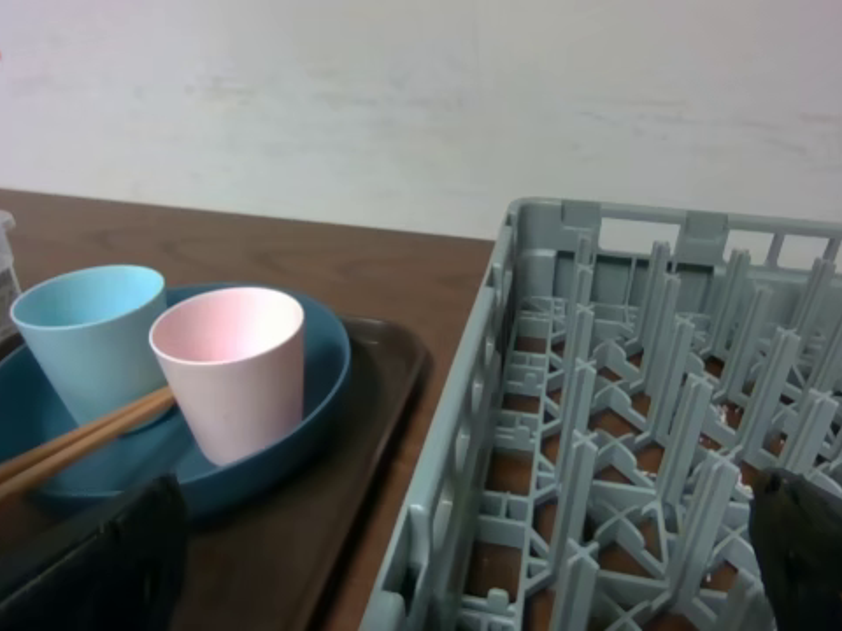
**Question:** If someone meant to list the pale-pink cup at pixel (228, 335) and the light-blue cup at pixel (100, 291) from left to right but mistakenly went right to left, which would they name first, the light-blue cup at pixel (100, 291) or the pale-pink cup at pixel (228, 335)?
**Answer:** The pale-pink cup

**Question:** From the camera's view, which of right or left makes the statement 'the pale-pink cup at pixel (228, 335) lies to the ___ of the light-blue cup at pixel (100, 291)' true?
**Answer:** Right

